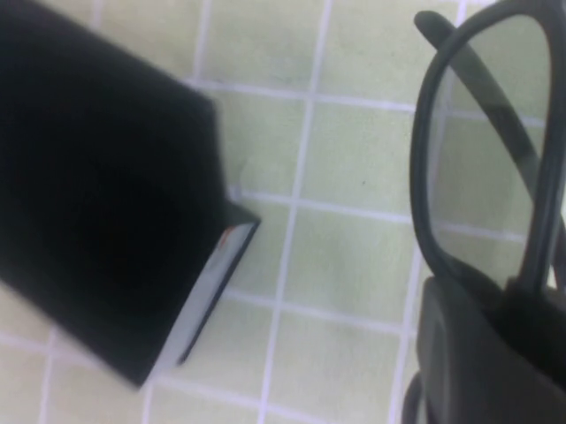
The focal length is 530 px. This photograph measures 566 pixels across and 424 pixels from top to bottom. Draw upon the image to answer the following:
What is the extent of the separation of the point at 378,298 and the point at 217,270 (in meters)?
0.061

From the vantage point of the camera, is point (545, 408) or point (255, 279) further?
point (255, 279)

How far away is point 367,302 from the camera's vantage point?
20.3cm

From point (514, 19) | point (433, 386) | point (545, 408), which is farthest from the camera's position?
point (514, 19)

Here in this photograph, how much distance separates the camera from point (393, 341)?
20.2 cm

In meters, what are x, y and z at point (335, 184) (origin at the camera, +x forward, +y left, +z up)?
(0.202, -0.020, 0.015)

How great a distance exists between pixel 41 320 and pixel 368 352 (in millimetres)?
142

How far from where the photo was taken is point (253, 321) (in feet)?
0.708

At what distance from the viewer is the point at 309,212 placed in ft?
0.676

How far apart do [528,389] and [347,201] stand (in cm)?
13.1

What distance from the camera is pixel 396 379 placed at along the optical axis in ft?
0.663

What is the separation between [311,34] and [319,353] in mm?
122

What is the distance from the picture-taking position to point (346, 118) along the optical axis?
0.656ft

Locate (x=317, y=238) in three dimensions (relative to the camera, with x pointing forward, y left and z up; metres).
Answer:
(0.207, -0.014, -0.006)

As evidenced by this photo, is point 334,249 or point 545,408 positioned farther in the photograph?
point 334,249

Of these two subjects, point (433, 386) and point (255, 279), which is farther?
point (255, 279)

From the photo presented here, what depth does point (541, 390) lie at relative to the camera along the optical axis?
2.96 inches

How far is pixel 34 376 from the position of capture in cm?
23.8

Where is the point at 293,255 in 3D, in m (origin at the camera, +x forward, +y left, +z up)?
(0.211, -0.005, -0.013)

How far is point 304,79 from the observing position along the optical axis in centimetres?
20.4

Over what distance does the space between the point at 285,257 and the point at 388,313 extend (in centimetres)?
4.5

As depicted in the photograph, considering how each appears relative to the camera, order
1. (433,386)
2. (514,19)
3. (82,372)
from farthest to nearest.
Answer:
(82,372) > (514,19) > (433,386)
